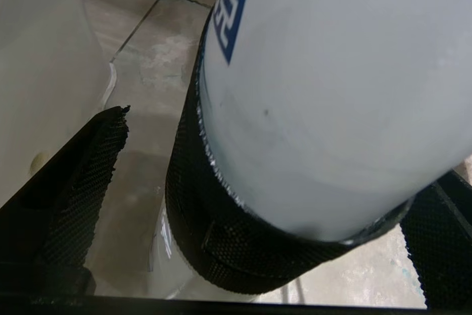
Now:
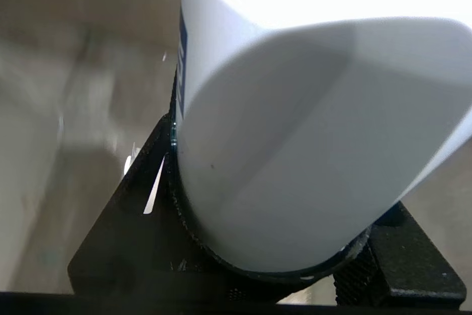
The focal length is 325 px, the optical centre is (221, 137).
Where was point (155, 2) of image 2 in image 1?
out of view
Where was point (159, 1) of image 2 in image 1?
out of view
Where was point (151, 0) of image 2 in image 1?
out of view
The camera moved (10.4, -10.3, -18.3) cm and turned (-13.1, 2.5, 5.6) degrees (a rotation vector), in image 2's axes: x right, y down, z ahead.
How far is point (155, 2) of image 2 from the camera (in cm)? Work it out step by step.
Match in image 1: out of view, so can't triangulate
Depth: about 41.2 cm
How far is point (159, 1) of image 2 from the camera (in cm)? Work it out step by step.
Match in image 1: out of view, so can't triangulate
Depth: about 40.9 cm
